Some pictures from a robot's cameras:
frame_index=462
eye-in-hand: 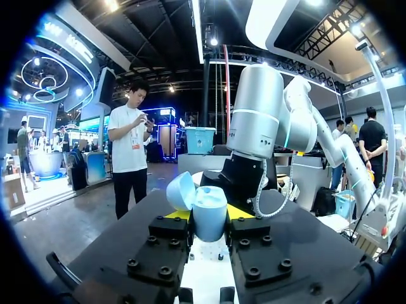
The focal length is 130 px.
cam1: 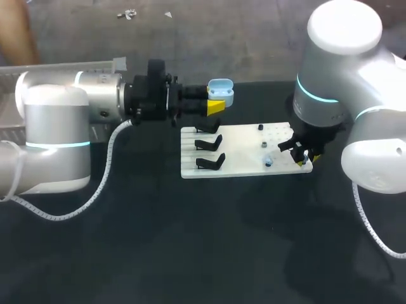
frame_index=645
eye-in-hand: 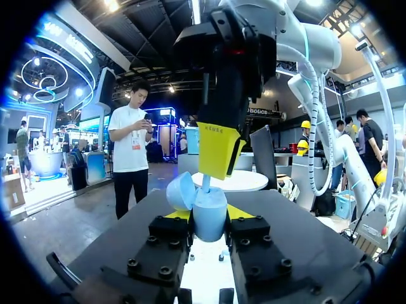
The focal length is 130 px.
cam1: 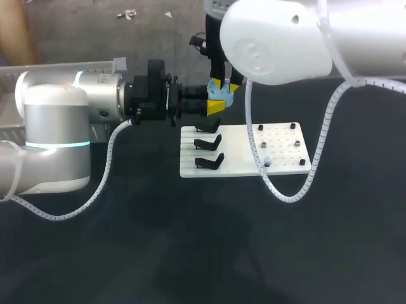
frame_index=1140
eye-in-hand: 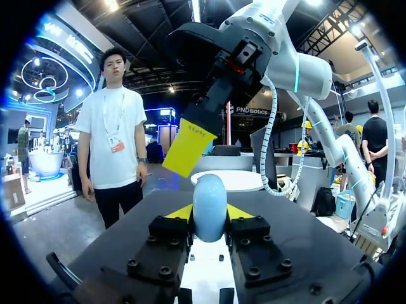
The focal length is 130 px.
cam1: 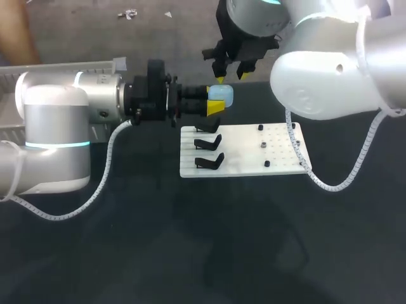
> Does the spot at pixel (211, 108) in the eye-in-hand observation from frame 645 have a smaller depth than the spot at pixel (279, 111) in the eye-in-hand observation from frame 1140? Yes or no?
Yes
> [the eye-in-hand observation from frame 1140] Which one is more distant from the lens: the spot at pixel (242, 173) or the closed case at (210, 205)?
The spot at pixel (242, 173)
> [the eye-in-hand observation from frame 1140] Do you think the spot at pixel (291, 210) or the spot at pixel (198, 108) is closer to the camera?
The spot at pixel (198, 108)
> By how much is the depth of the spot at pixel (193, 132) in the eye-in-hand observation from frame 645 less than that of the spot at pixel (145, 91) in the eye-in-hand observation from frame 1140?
3.88 meters
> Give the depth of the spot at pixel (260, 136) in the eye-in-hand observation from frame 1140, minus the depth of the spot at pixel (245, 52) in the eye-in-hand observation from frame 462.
-1.60 meters
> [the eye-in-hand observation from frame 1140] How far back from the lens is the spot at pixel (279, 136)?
5.81 meters
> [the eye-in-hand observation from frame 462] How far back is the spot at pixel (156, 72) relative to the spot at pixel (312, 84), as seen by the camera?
1.67 meters
